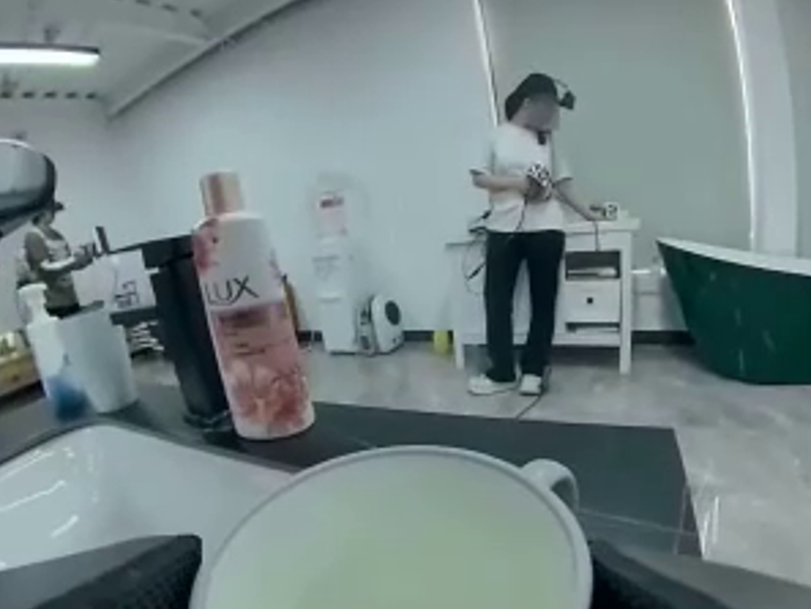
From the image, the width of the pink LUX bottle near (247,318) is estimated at 63 millimeters.
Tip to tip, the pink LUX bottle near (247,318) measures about 213 millimeters.
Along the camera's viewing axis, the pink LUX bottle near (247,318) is 303 millimeters out.
